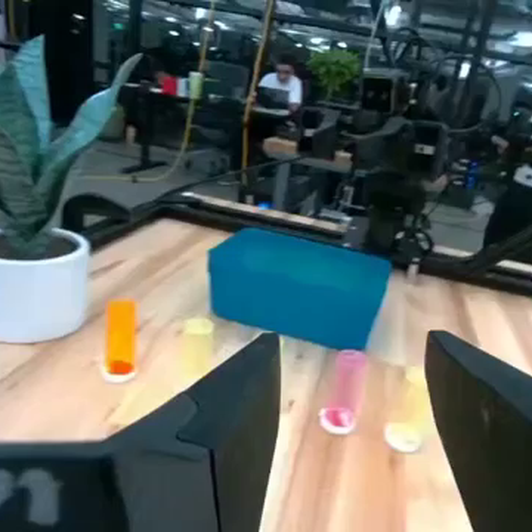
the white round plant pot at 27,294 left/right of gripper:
left
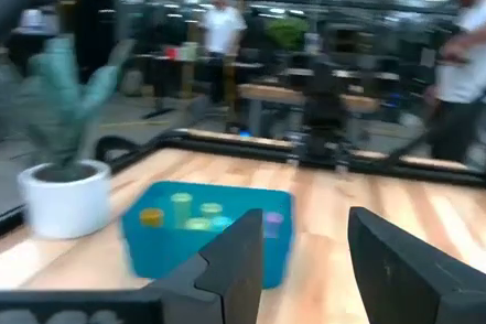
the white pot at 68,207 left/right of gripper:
left
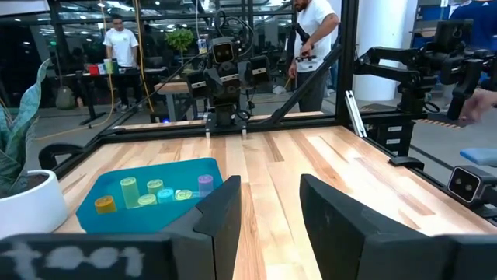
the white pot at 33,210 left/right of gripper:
left
